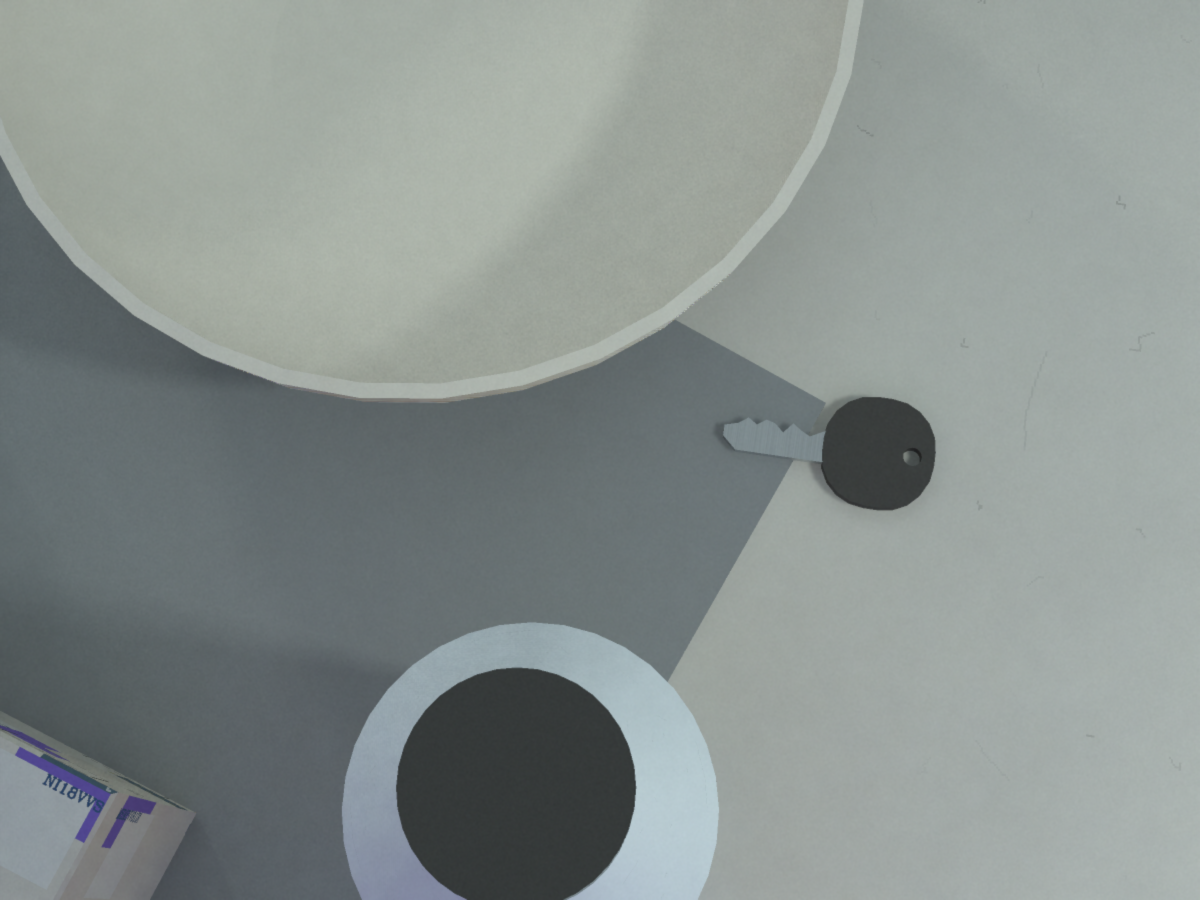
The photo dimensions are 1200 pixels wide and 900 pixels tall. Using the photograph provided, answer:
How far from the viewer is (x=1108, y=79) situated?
477 mm

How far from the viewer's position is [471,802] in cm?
26.3

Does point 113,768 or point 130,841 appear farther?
point 113,768

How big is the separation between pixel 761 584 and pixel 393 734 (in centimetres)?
16.2

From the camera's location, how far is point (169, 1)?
0.47 meters

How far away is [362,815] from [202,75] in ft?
0.72

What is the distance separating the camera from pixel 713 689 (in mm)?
447

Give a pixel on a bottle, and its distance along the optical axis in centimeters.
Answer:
(530,776), 26.3 centimeters

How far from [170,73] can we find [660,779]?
0.24m

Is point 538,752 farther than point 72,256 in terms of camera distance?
No

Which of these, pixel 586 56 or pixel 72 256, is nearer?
pixel 72 256

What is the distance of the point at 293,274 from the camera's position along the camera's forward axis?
455 mm

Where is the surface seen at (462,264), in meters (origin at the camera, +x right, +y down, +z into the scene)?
(-0.030, -0.041, 0.461)

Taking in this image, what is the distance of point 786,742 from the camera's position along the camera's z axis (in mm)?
445

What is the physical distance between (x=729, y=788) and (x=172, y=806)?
0.376 ft

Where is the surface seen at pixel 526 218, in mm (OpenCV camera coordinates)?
(-16, -51, 464)

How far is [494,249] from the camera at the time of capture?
462mm

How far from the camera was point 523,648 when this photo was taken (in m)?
0.31
